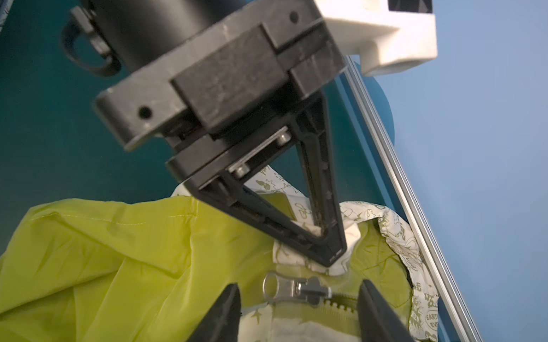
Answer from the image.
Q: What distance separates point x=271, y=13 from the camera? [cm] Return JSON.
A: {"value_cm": 6.4}
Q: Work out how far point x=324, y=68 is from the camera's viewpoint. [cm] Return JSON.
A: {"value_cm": 7.3}
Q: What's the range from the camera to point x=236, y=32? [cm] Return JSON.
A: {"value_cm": 6.4}
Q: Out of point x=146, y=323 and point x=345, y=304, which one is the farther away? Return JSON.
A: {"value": "point x=146, y=323"}
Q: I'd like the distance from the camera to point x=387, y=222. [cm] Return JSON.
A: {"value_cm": 46.9}
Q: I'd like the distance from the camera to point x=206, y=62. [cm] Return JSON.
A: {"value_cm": 6.5}
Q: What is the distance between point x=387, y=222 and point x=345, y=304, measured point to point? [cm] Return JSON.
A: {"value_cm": 40.2}
